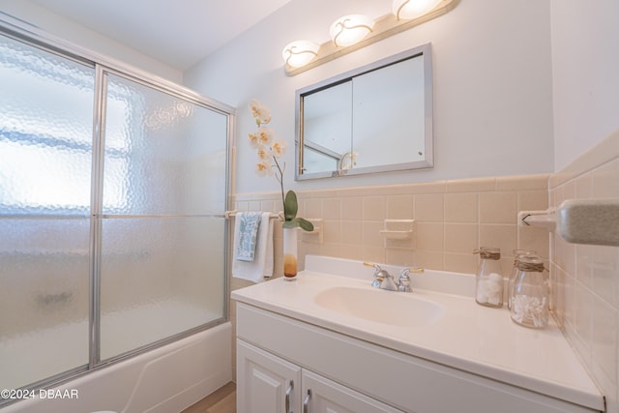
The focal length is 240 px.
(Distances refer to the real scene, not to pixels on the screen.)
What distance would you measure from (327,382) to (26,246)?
4.24 feet

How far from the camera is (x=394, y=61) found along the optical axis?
1023 millimetres

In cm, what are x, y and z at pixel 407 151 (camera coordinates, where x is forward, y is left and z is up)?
(98, -41, 23)

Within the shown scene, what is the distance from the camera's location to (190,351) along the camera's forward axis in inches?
53.5

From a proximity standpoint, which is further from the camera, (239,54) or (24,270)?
(239,54)

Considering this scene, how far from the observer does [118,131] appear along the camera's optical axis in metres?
1.19

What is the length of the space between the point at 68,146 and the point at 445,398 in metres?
1.60

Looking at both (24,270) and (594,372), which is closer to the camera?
(594,372)

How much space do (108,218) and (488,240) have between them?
5.34 feet

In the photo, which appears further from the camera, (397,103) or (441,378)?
(397,103)

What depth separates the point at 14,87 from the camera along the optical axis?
0.94 meters

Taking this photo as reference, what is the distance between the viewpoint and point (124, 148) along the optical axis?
3.96 feet

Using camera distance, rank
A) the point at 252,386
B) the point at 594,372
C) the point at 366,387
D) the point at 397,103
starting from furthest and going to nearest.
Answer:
the point at 397,103 > the point at 252,386 > the point at 366,387 > the point at 594,372

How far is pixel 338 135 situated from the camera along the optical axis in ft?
3.87

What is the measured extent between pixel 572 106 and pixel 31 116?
1846 millimetres

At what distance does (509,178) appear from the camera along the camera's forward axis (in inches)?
31.1

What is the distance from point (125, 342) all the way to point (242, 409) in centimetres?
75

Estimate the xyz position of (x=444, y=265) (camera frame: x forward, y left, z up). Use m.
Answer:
(0.88, -0.50, -0.22)

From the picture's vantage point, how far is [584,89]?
52 cm

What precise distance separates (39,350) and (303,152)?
1.46 meters

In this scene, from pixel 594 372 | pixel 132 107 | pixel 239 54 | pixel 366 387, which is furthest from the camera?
pixel 239 54

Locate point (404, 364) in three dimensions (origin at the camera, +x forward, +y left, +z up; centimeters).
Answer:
(53, -22, -36)

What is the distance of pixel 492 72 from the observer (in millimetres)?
828
